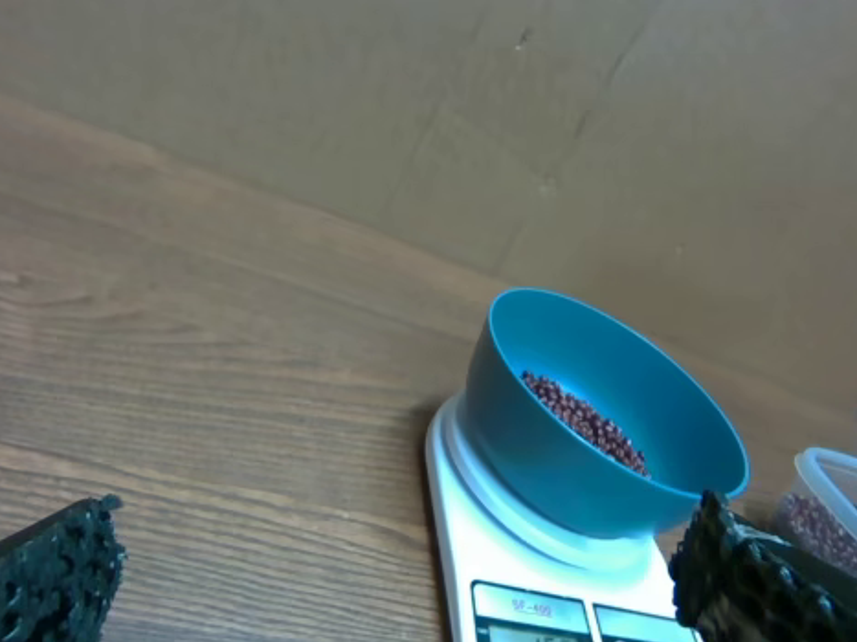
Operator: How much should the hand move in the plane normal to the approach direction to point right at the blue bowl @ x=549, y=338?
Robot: 96mm to the right, 120mm down
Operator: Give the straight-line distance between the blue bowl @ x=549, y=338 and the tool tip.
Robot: 337mm
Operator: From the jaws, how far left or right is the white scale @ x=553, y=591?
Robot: 73mm to the right
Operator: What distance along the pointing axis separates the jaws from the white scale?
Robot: 143mm
